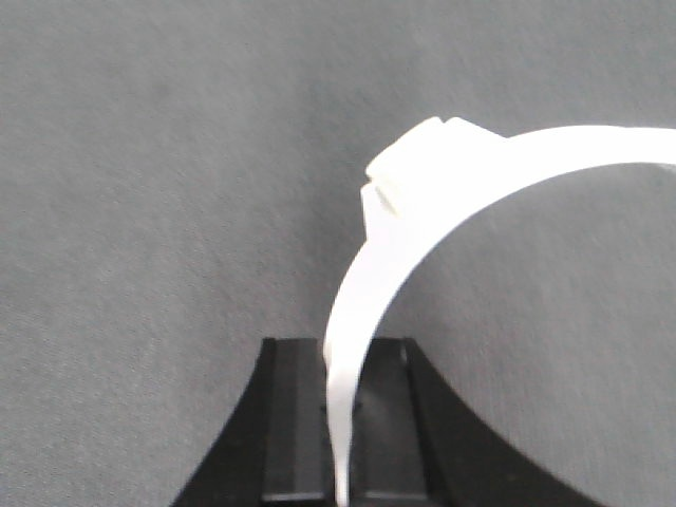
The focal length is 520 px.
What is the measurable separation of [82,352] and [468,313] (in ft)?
0.604

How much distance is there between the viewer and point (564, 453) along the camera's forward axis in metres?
0.227

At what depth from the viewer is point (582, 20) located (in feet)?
0.900

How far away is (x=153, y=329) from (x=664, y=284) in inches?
9.43

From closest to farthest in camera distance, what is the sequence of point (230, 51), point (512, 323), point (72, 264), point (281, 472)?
point (281, 472), point (512, 323), point (72, 264), point (230, 51)

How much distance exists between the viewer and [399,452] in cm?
8.6

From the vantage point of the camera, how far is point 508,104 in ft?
0.874

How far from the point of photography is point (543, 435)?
23.0 cm

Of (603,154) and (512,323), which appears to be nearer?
(603,154)

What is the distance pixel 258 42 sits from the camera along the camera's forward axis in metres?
0.285

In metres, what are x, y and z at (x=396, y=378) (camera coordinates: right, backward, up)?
(0.011, -0.100, -0.027)

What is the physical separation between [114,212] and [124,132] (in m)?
0.044

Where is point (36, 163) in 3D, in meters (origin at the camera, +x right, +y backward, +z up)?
(-0.158, -0.278, 0.039)

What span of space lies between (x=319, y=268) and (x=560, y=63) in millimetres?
162

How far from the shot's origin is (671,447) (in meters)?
0.225

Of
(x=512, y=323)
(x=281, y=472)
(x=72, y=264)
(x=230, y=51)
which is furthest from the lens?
(x=230, y=51)

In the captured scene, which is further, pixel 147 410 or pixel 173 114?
pixel 173 114

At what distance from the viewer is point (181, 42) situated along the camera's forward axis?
288 millimetres

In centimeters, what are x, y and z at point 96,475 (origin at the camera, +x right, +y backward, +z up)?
(-10.9, -23.8, -10.8)

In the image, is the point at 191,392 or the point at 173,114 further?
the point at 173,114

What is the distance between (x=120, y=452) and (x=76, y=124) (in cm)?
16.9

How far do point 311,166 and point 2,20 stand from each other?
0.658 feet

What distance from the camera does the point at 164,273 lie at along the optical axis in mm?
259
